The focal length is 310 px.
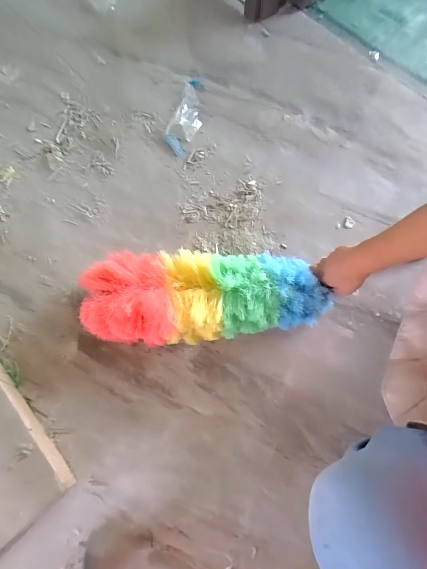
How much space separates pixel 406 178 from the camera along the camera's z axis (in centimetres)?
71.9

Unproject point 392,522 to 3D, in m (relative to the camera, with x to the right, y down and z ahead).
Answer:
(0.124, 0.165, 0.212)

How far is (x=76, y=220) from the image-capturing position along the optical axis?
0.648 meters

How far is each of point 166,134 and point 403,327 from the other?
0.632m

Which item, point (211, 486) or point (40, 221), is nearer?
point (211, 486)

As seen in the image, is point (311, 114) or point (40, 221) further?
point (311, 114)

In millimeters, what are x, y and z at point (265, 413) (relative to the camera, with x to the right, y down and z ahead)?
(91, 225, 536)

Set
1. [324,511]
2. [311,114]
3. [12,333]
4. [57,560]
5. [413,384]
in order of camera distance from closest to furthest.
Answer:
[324,511] → [413,384] → [57,560] → [12,333] → [311,114]

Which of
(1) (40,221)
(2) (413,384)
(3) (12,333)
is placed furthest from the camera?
(1) (40,221)

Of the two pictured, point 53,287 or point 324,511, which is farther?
point 53,287

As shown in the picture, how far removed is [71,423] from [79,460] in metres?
0.060

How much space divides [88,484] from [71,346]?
230 millimetres

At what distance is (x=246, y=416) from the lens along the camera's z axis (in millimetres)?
533

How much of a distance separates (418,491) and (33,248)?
0.697 meters

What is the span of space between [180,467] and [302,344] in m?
0.299

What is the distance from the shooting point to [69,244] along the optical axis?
63.0 cm

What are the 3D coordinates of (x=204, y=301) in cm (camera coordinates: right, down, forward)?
(-1.6, 3.0, 52.7)

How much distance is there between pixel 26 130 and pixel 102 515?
81.7cm

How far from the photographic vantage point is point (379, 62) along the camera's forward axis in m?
0.799

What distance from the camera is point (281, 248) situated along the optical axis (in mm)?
638

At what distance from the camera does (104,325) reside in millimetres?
514

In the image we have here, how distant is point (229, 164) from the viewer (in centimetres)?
70.9

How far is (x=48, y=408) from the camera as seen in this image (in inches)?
20.85
